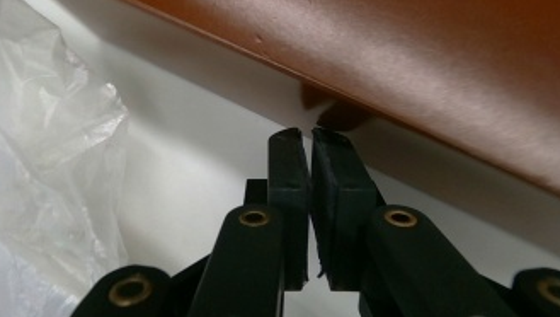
How far is pixel (x=230, y=162) from me, looking through this camera?
A) 23 cm
B) 13 cm
Answer:
B
What's the length of the vector from pixel (x=230, y=162) to pixel (x=174, y=249)?
A) 4 cm
B) 2 cm
Answer:
A
What's the spatial distance between pixel (x=60, y=179) and pixel (x=245, y=167)?
A) 6 cm
B) 12 cm
Answer:
A
